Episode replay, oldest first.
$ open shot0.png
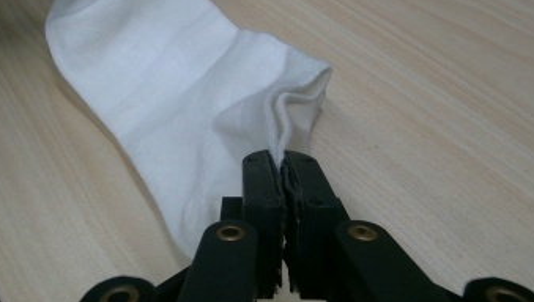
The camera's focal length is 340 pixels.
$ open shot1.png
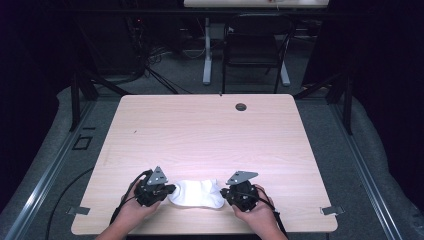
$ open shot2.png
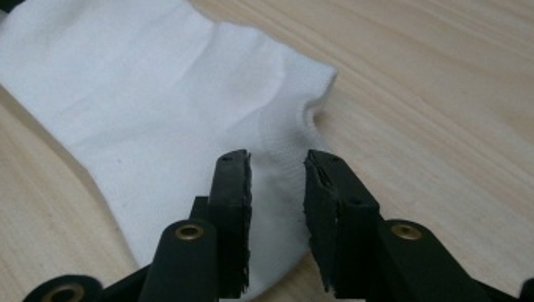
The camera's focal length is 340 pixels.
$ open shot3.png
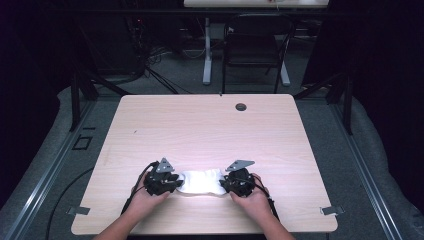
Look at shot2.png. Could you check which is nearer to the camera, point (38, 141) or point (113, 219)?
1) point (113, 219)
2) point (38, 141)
1

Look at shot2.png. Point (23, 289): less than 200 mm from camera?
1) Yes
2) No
1

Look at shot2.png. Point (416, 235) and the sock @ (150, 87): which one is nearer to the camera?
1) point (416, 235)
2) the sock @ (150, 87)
1

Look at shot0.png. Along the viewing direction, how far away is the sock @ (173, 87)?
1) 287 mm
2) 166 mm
2

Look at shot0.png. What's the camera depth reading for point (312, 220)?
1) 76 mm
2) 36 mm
1

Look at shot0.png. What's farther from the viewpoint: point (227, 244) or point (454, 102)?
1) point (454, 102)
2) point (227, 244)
1

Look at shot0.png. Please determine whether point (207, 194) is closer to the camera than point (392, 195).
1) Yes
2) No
1

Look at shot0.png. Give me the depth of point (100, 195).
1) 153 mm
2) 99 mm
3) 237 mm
1

